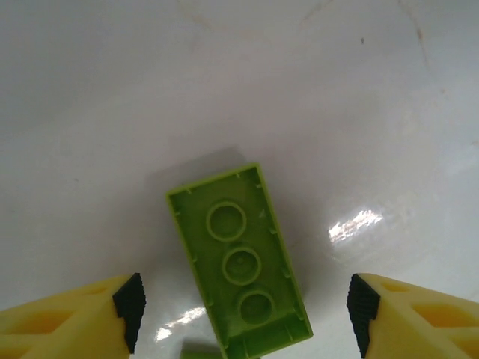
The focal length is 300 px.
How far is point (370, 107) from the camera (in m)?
0.109
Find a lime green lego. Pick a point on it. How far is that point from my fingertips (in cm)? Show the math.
Where the fingertips would meet: at (244, 288), depth ~ 9.4 cm
Lime green lego: at (225, 220), depth ~ 9.8 cm
Forward = object depth - fingertip depth = 9.8 - 9.4 = 0.4 cm
Right of the fingertips ~ -0.6 cm
Down from the fingertips ~ -2.1 cm
Straight-line distance = sqrt(forward**2 + right**2 + down**2) = sqrt(0.4**2 + (-0.6)**2 + (-2.1)**2) = 2.2 cm
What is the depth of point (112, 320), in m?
0.074
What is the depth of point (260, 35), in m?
0.103
